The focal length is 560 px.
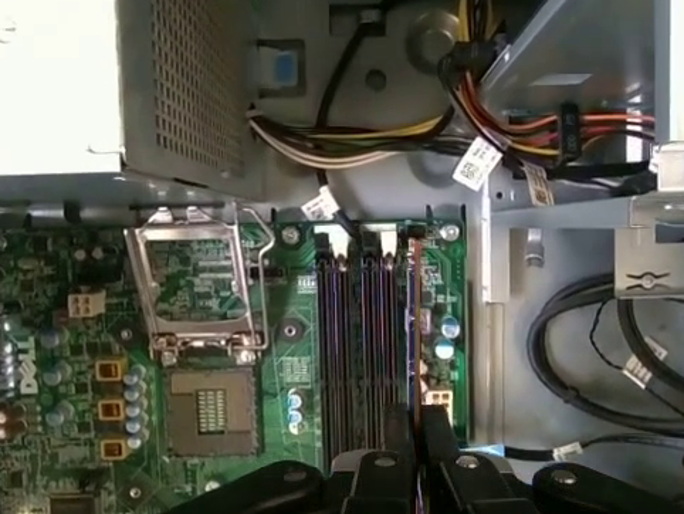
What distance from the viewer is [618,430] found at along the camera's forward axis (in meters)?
0.263

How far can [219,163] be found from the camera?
0.188 m

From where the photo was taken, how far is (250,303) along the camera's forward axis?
24.6cm

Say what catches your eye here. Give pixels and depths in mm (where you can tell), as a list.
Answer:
- ram (415,327)
- CPU socket (205,412): 261 mm

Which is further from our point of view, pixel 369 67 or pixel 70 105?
pixel 369 67

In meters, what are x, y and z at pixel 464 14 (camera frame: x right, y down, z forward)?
(0.048, -0.094, 0.216)

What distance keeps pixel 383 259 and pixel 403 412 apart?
0.322 ft

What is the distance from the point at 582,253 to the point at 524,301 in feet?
0.119

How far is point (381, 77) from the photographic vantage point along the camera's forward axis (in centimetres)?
26.0

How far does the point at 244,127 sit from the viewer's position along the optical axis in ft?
0.748

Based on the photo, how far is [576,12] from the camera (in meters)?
0.129

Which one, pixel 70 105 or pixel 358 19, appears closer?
pixel 70 105

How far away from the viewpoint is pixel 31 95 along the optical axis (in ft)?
0.371

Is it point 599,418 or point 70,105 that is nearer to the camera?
point 70,105

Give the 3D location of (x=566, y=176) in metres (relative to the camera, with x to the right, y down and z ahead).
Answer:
(0.095, -0.034, 0.232)

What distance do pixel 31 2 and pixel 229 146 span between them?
0.305 feet

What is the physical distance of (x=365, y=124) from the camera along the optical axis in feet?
0.855

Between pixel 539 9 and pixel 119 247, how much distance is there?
199mm
